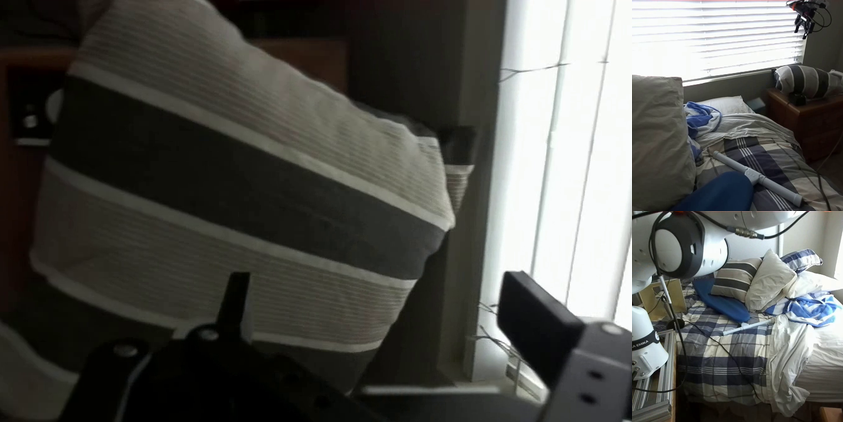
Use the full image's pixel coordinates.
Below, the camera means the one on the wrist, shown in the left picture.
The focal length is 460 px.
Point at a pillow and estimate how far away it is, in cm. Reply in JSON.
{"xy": [239, 189], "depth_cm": 36.0}
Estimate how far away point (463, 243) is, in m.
0.58
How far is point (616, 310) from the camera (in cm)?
46.5
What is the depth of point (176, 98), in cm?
32.7
